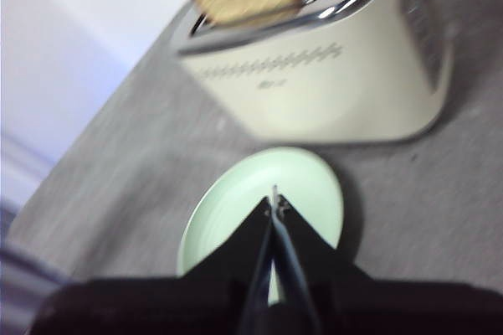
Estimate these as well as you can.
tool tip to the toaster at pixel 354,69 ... 0.21 m
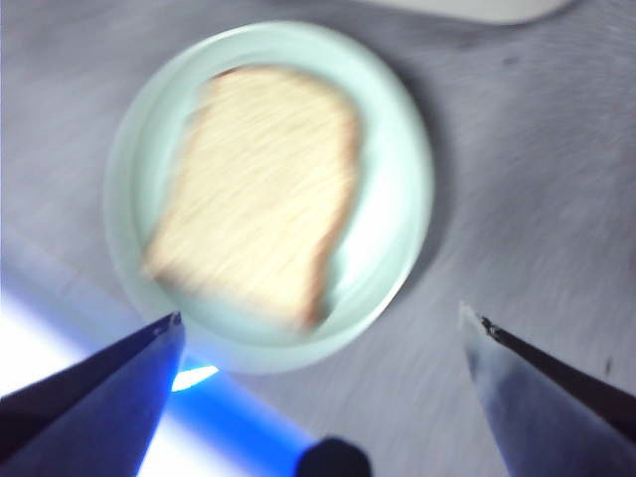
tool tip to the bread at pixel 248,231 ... 0.14 m
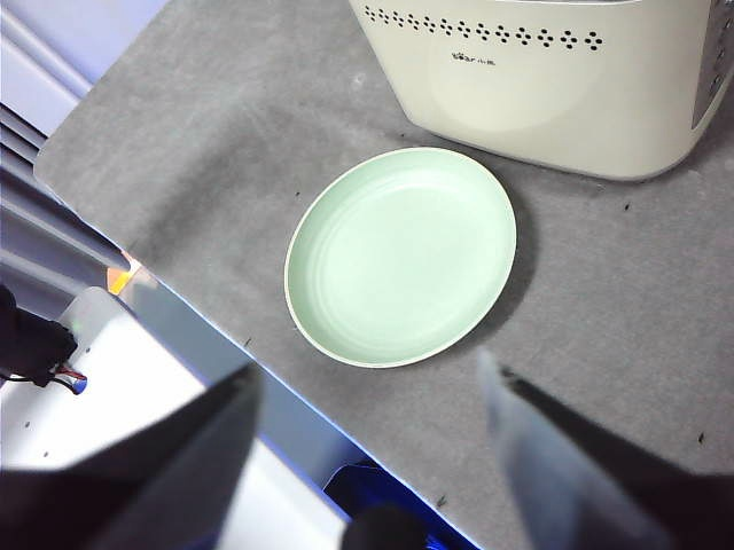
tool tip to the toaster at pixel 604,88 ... 0.26 m
